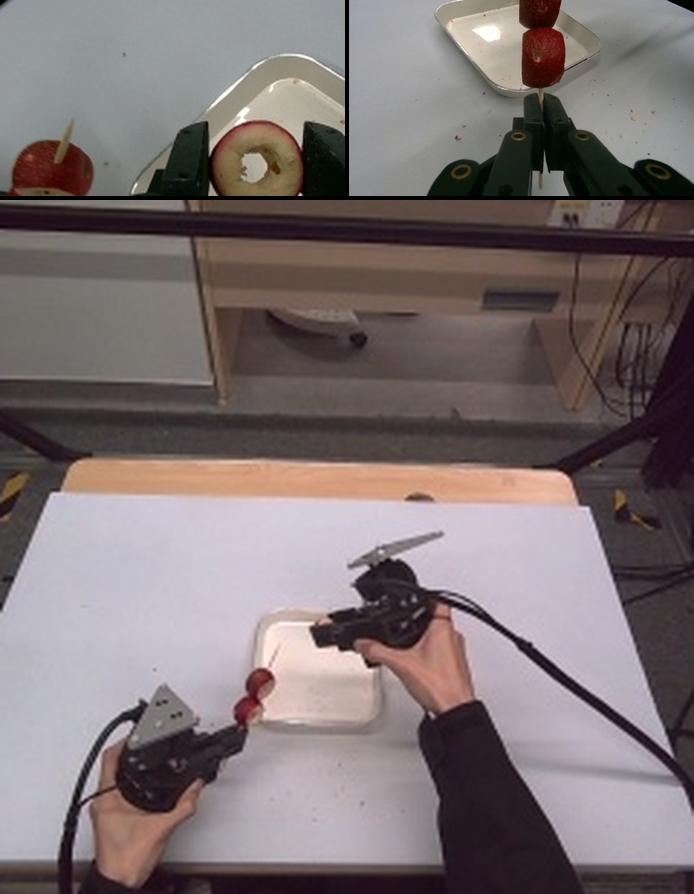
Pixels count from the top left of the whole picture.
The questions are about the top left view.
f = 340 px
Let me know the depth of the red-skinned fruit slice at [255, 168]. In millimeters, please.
195 millimeters
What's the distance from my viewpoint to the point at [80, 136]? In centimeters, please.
27.9 centimeters
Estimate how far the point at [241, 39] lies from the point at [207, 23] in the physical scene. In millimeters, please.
38 millimeters
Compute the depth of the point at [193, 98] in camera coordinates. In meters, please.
0.248 meters
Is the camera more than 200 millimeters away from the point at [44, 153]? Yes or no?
No
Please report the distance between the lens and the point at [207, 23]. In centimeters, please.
28.1 centimeters
